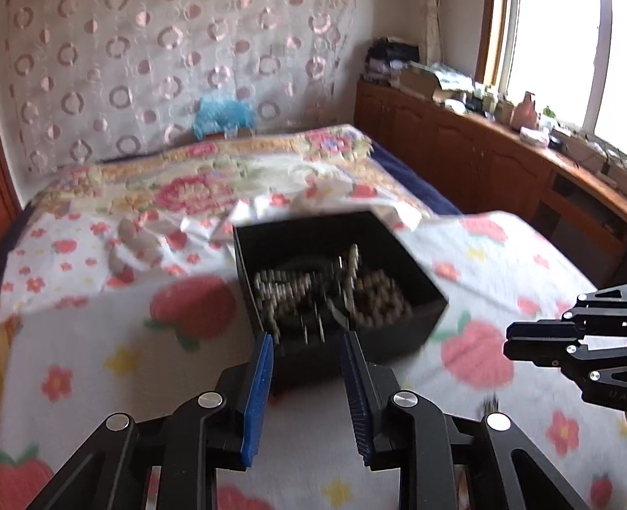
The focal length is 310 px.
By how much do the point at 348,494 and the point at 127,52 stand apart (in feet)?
6.763

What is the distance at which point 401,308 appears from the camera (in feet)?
0.748

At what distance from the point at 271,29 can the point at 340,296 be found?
199.0cm

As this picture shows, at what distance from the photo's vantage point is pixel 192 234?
75.7cm

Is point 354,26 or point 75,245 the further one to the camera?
point 354,26

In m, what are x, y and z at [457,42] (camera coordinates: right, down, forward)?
(0.969, -1.434, 1.561)

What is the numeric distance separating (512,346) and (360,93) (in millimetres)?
2271

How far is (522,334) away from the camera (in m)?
0.176

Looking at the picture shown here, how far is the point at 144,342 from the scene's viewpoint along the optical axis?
21.6 centimetres

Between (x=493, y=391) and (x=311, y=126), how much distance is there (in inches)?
84.56

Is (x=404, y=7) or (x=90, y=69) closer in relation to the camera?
(x=90, y=69)

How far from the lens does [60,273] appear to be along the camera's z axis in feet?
1.828

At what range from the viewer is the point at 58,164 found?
1433mm

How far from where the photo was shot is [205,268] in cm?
68.0

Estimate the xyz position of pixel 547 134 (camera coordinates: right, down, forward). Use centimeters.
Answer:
(112.0, -58.2, 108.9)

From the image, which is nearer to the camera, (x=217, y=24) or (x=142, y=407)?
(x=142, y=407)

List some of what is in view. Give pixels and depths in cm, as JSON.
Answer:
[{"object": "black open box", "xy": [389, 334], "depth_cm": 19.2}, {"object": "blue plush", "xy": [223, 114], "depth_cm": 176.3}]

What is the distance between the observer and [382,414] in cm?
7.2
